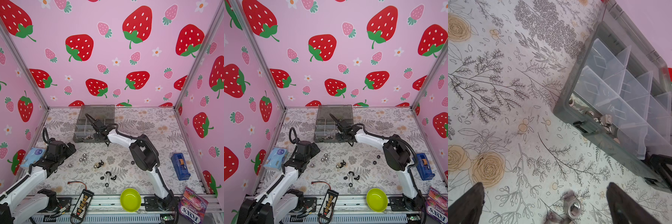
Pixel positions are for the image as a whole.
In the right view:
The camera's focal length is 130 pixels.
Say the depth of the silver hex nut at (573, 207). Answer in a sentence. From where the picture was taken, the silver hex nut at (573, 207) is about 184 millimeters away.
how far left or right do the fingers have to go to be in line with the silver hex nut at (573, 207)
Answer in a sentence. Lining my fingers up with the silver hex nut at (573, 207) takes a sideways move of 41 millimeters to the right.
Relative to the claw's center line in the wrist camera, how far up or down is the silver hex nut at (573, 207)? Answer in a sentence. To bring the jaws onto the silver hex nut at (573, 207) vertically in the wrist view, the gripper should travel 105 millimeters down.
